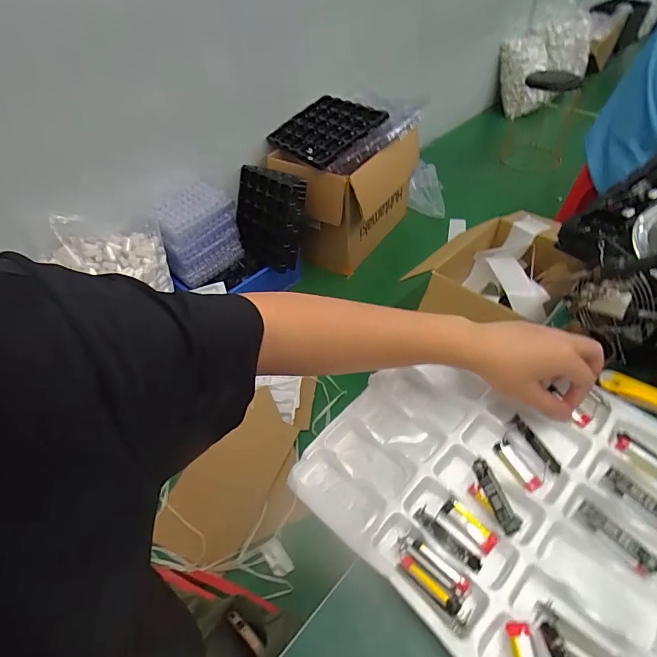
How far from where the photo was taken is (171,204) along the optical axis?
142.7cm

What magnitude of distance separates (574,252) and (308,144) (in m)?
1.262

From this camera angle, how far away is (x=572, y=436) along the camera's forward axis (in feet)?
1.434

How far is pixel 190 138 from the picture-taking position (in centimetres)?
132.0

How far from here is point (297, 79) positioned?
1.034 m

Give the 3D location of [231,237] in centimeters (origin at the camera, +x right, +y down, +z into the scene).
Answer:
(-39.4, -37.3, 168.2)

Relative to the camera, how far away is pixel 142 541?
0.327 m

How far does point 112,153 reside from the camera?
1352 millimetres

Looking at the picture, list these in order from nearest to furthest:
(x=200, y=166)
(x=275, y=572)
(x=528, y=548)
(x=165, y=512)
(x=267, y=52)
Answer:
(x=528, y=548) < (x=267, y=52) < (x=275, y=572) < (x=165, y=512) < (x=200, y=166)

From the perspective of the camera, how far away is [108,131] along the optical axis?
1.284 meters

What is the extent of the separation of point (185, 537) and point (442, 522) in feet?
3.096

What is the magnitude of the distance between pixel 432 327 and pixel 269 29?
624 millimetres

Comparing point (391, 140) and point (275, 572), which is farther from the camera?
point (391, 140)

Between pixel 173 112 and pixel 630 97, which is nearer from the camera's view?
pixel 173 112

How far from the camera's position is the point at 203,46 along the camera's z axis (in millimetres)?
857

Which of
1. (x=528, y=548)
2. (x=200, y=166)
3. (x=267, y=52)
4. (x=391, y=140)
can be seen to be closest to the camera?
(x=528, y=548)

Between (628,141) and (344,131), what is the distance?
1.087 m

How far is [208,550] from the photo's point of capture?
3.541 ft

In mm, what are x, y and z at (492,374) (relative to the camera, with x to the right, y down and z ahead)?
(166, 46, 409)

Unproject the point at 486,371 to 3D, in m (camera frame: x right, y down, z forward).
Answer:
(0.159, 0.043, 0.409)

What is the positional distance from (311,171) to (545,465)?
1.434 meters

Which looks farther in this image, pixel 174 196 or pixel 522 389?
pixel 174 196

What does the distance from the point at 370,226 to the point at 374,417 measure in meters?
1.520
